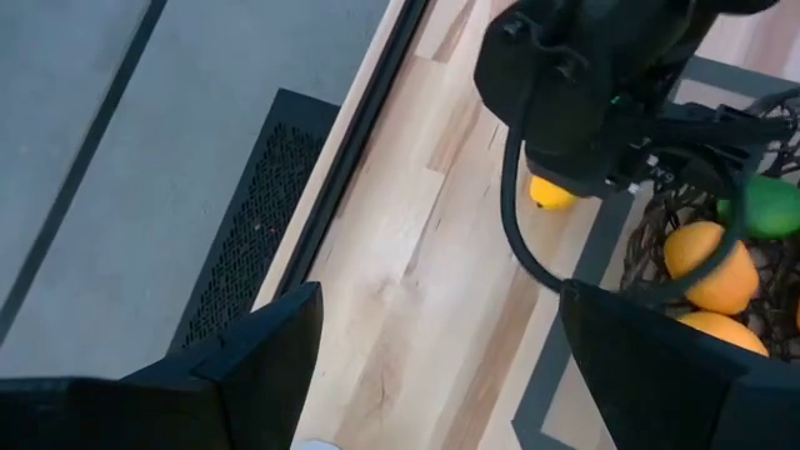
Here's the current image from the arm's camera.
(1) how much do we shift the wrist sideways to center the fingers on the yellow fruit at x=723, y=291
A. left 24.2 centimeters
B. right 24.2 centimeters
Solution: B
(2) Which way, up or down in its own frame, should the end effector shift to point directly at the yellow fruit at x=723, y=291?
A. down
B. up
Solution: A
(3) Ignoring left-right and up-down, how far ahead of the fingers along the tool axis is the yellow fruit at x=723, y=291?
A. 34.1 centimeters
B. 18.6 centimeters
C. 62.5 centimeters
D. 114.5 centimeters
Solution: B
